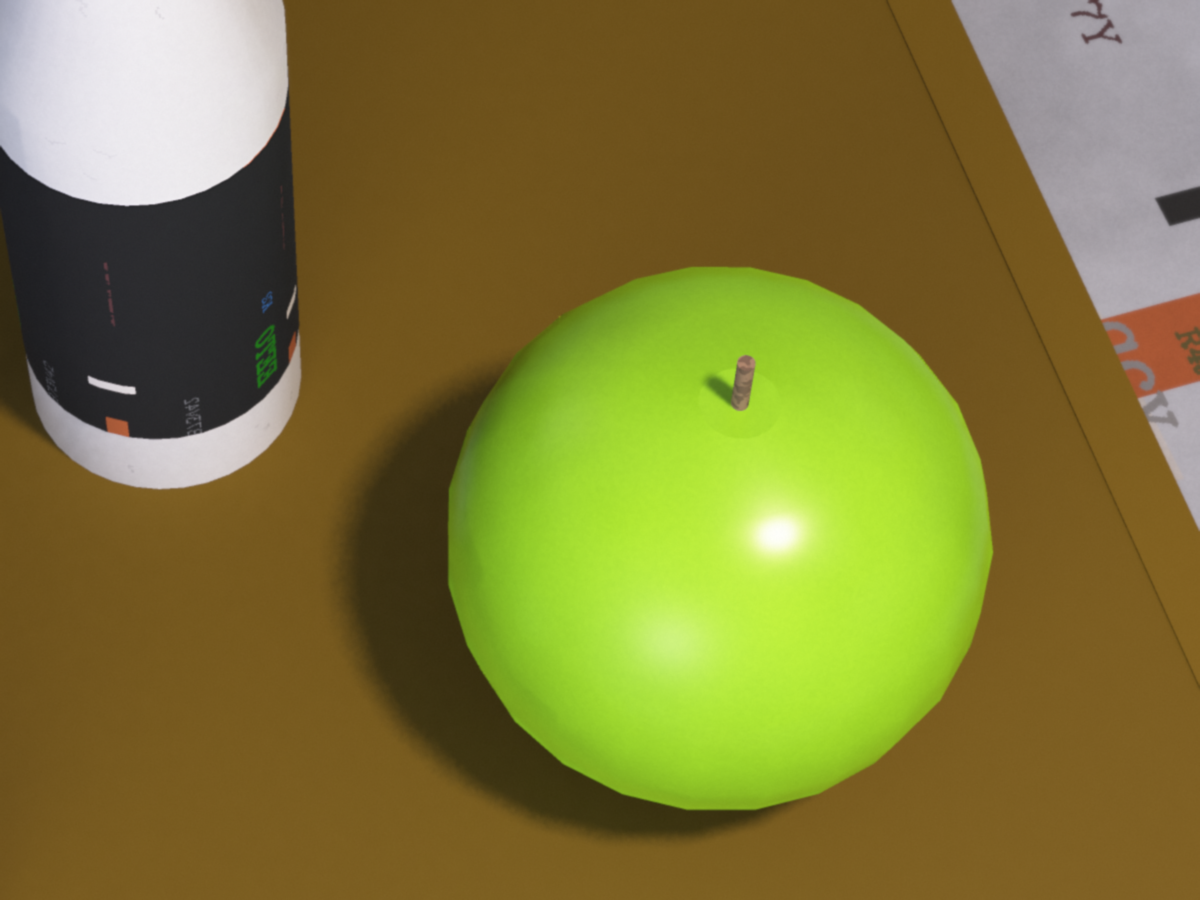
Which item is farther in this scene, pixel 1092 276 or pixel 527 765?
pixel 1092 276

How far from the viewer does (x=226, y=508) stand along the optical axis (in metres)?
0.532

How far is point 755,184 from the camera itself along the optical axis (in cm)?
57.1

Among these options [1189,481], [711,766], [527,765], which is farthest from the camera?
[1189,481]

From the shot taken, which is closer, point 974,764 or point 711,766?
point 711,766

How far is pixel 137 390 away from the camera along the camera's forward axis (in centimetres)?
50.8

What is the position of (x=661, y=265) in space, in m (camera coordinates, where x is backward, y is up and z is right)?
(-0.561, 0.031, 0.010)

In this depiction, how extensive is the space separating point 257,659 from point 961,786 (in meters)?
0.110

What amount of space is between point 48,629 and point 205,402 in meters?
0.043

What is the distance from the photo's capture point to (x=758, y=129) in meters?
0.577

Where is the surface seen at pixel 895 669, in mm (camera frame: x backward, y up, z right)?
(-464, -30, 41)

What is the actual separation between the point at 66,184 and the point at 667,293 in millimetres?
86

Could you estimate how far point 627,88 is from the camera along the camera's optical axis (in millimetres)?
580

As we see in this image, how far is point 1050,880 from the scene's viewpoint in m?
0.505

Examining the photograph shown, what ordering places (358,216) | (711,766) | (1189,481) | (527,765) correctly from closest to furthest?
(711,766), (527,765), (358,216), (1189,481)

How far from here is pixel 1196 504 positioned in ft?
2.610

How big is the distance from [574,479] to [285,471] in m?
0.090

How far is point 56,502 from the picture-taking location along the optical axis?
53.1 cm

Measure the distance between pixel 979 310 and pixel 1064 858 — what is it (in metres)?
0.100

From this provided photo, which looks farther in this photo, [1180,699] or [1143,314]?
[1143,314]

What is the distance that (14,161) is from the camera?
18.51 inches

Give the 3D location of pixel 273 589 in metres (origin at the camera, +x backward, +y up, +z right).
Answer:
(-0.524, -0.022, -0.051)
